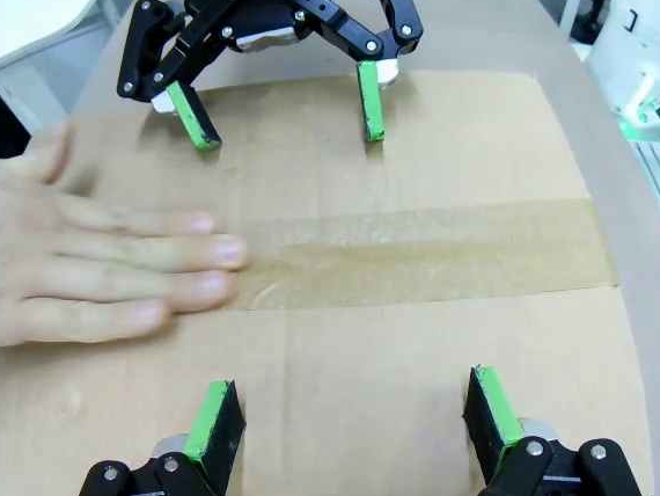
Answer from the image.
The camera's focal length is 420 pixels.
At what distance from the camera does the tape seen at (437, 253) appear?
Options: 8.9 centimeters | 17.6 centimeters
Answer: 17.6 centimeters
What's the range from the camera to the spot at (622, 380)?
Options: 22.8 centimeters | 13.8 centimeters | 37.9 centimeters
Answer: 13.8 centimeters
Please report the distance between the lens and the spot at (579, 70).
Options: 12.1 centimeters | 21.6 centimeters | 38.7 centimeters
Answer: 38.7 centimeters
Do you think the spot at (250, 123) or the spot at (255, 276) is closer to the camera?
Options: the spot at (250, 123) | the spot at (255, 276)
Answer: the spot at (255, 276)
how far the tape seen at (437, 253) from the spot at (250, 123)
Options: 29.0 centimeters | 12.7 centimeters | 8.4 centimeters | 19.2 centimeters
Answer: 12.7 centimeters
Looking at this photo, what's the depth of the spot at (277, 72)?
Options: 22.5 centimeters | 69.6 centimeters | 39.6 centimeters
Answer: 39.6 centimeters
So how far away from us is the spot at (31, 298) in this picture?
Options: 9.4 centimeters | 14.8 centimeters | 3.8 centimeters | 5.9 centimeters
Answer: 14.8 centimeters
